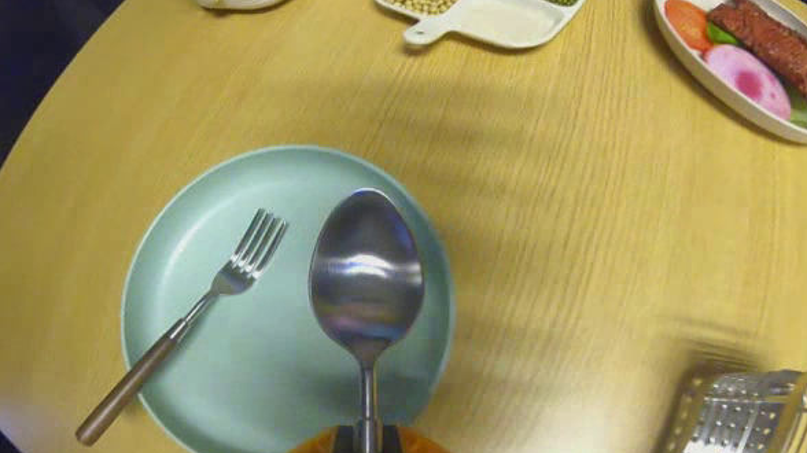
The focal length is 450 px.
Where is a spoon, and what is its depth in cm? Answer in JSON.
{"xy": [367, 282], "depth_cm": 15.7}
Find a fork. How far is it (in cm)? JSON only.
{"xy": [184, 323], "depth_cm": 25.0}
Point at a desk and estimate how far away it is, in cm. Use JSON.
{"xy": [582, 199], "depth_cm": 24.0}
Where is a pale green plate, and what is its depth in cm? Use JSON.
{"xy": [198, 398], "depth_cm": 24.8}
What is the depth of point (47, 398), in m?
0.285
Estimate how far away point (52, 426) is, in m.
0.278
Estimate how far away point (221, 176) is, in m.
0.265
